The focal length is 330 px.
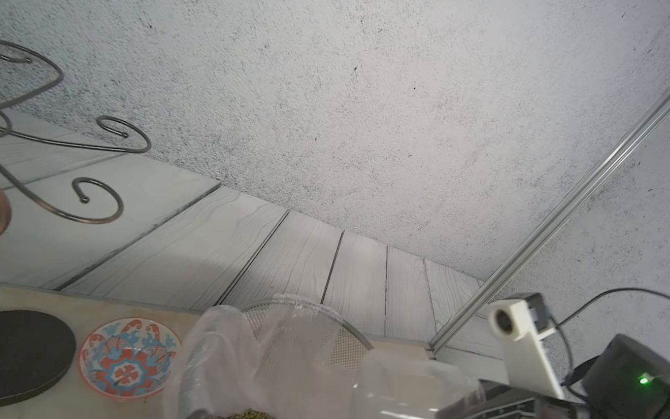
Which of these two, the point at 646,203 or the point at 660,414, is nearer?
the point at 660,414

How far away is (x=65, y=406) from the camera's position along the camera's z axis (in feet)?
1.431

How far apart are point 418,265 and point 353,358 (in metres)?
0.429

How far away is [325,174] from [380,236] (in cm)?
19.6

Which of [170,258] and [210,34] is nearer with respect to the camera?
[210,34]

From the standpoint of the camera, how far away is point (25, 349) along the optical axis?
1.474 feet

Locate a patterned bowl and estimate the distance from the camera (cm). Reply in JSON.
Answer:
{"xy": [128, 363], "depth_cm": 49.5}

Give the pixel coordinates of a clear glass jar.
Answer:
[405,399]

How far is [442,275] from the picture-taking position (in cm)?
82.9

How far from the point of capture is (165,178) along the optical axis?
20.56 inches

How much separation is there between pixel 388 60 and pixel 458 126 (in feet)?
0.614

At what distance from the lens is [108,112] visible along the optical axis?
1.505 feet

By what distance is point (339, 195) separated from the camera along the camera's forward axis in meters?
0.626

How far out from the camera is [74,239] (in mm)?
521

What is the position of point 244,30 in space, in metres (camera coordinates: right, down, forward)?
(-0.111, -0.209, 0.445)

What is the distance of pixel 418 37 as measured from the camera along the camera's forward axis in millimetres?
502

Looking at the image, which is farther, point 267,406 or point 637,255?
point 637,255

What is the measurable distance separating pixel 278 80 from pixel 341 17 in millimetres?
116

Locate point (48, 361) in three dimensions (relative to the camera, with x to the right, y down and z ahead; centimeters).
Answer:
(-36.5, 18.3, 45.0)
